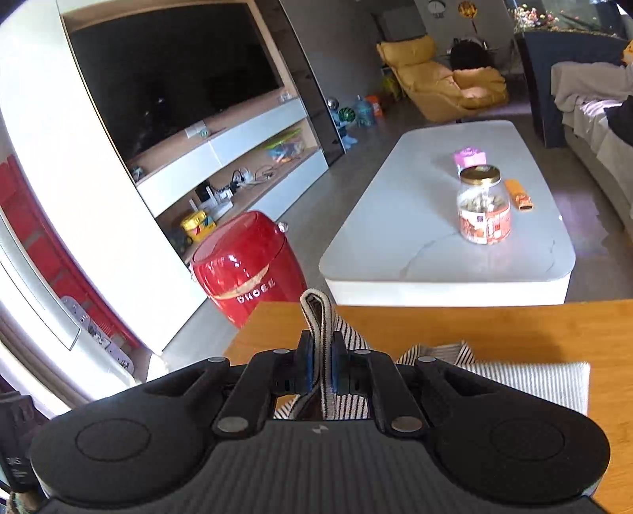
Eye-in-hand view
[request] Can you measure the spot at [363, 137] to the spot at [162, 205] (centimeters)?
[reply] 253 centimeters.
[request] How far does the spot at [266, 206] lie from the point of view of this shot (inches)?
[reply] 79 inches.
